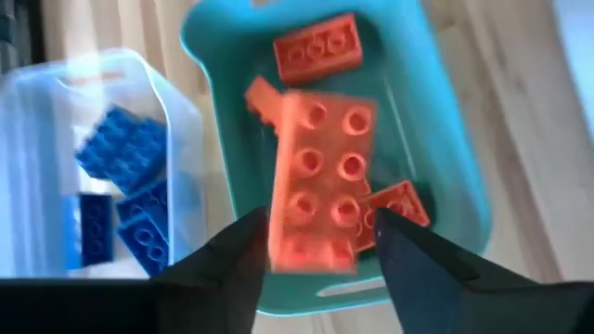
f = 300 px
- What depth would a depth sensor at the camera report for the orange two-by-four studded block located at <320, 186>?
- 11.2 centimetres
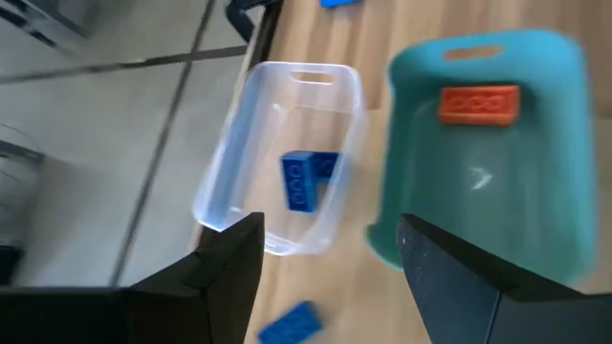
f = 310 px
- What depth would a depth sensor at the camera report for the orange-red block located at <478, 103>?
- 29.9 centimetres
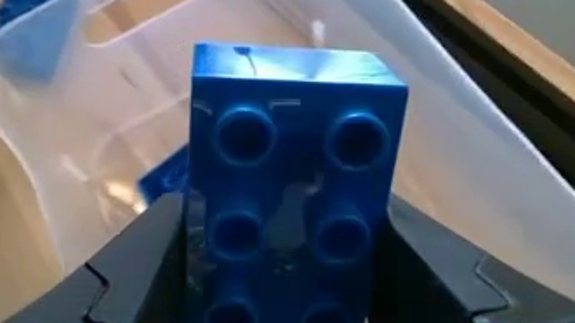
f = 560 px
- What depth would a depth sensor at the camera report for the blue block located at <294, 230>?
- 9.0 centimetres
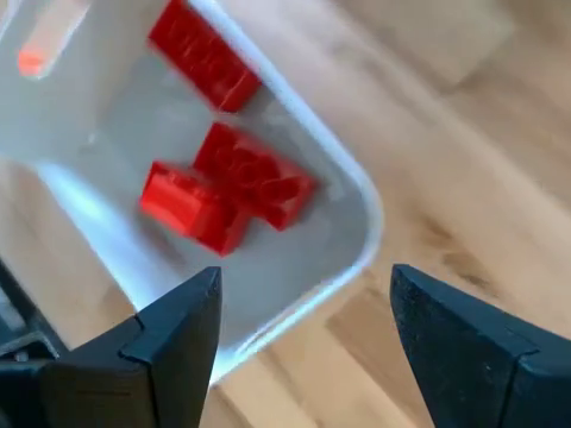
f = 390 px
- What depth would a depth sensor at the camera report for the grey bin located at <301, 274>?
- 22.7 centimetres
